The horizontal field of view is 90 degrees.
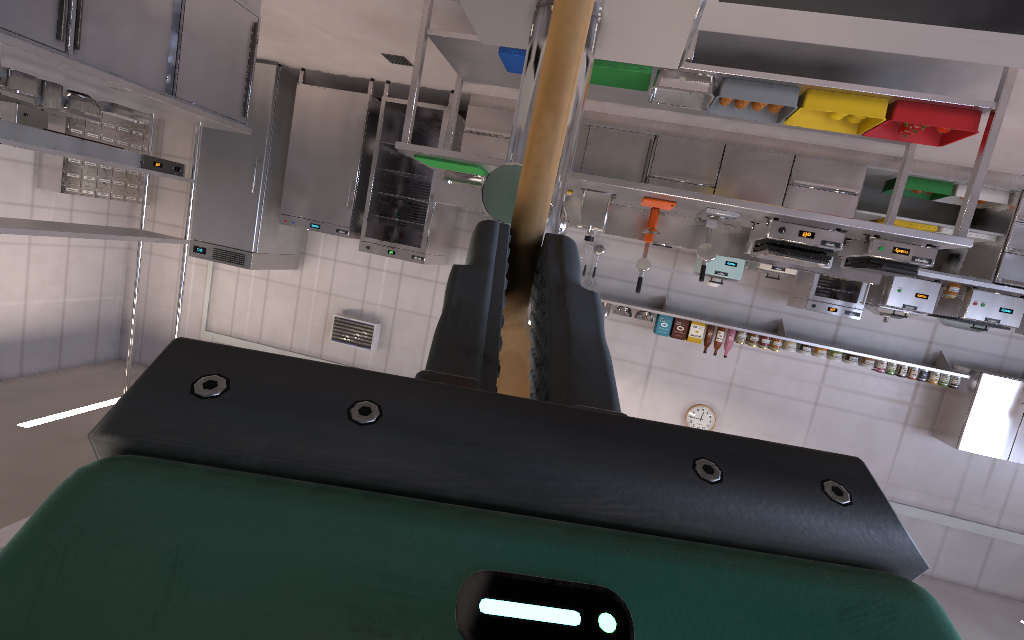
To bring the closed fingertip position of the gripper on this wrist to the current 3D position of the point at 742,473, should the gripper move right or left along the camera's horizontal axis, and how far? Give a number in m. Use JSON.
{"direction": "right", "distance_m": 0.032}

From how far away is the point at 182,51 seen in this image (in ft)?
9.684

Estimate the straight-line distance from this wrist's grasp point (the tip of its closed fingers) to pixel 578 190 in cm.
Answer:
305.6

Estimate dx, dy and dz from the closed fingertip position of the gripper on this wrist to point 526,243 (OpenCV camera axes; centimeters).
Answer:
(0.1, -0.2, -0.9)

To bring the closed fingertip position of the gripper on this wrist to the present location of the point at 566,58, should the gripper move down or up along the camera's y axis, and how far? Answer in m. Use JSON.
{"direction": "up", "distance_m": 0.054}

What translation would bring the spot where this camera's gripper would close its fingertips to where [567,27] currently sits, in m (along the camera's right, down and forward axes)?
(0.013, -0.062, -0.017)

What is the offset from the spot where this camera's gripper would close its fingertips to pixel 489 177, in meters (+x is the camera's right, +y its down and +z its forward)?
(-0.015, -0.056, 0.114)

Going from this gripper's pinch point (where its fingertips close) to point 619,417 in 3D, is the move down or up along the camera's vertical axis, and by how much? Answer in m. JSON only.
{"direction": "down", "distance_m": 0.036}

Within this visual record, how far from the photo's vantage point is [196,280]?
6.173 metres

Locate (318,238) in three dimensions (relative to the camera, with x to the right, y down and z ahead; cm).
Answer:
(-218.2, -91.9, 582.5)

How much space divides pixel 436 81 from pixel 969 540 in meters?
6.510

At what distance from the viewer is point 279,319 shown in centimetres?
601.6

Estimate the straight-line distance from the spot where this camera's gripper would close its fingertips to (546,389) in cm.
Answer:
6.9

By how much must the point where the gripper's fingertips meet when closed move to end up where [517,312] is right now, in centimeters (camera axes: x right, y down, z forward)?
(-0.1, 1.8, -0.5)

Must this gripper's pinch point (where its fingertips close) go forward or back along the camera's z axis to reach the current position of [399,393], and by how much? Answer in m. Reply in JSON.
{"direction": "back", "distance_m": 0.088}

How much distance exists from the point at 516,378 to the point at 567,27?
0.344 feet

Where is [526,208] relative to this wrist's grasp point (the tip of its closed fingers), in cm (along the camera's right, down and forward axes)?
(0.1, -1.3, -1.0)

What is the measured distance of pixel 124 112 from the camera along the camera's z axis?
3362mm

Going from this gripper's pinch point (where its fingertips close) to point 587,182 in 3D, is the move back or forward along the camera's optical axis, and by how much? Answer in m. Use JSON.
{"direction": "forward", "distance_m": 2.563}
